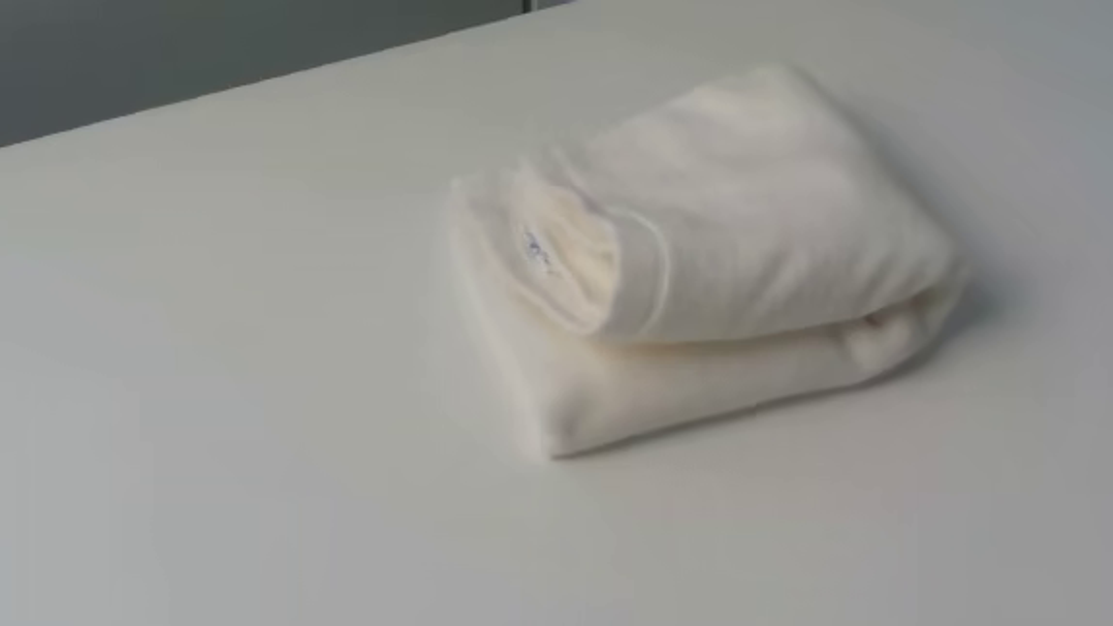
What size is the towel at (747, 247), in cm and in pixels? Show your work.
Actual span ≈ 18.1 cm
Endpoints: (497, 344), (902, 187)
Span in the image = √((902 − 497)² + (344 − 187)²) = 434 px
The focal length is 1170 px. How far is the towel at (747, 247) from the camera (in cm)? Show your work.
Depth = focal length × actual span / span in the image = 1170 × 18.1 / 434 = 48.8 cm
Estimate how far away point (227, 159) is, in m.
0.614
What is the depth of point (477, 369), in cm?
51.5
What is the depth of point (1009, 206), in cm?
58.5
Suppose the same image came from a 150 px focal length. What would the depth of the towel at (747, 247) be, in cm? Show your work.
Depth = focal length × actual span / span in the image = 150 × 18.1 / 434 = 6.3 cm
